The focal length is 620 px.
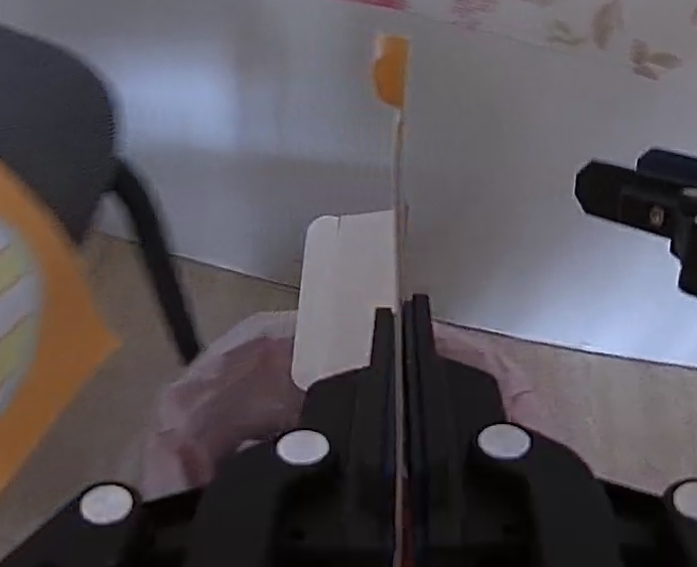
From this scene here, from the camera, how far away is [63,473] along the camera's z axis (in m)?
0.619

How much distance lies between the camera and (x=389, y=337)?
0.110 meters

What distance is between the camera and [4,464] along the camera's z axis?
0.205 m

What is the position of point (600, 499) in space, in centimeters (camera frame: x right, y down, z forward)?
(3.1, 2.8, 7.1)

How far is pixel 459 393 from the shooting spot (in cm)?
9.9

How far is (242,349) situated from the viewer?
0.436m

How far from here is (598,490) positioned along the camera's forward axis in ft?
0.237

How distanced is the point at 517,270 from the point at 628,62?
298 mm

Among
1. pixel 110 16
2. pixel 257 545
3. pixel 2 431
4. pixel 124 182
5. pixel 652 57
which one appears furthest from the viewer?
pixel 110 16

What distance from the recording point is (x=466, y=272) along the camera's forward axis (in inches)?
29.84

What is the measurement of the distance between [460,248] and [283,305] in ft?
0.807

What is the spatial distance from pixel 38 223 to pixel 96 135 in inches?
2.60

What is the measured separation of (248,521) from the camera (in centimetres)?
7.2

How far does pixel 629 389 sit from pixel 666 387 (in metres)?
0.066

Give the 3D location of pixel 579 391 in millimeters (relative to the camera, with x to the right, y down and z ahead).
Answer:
(305, 153, 786)

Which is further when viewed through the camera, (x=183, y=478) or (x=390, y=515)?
(x=183, y=478)

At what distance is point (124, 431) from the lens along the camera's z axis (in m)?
0.668

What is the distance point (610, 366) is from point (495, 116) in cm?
43.1

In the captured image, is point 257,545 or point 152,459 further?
point 152,459

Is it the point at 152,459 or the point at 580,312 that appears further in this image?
the point at 580,312

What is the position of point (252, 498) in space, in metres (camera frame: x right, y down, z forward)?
(-0.012, 0.028, 0.076)

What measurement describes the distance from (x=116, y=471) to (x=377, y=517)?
643mm

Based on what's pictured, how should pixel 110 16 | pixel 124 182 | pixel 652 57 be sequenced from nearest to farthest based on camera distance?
1. pixel 124 182
2. pixel 652 57
3. pixel 110 16
